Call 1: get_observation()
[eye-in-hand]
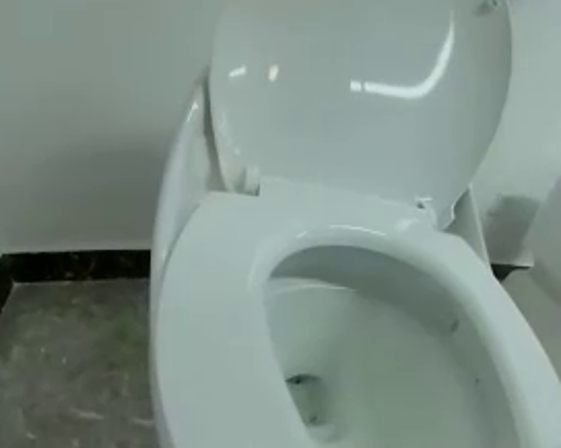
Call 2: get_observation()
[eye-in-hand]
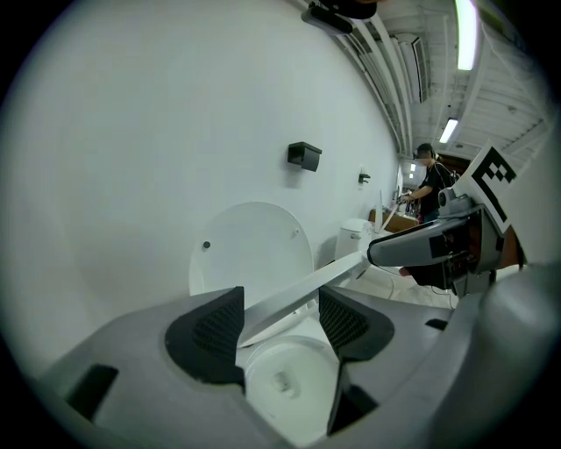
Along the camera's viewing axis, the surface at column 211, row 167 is 0.456 metres out.
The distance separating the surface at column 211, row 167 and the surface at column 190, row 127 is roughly 0.169 metres.
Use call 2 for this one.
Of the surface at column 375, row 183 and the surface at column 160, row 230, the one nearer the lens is the surface at column 160, row 230.
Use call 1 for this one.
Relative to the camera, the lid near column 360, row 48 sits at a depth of 0.346 metres.
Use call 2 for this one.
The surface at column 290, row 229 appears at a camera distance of 0.381 metres.
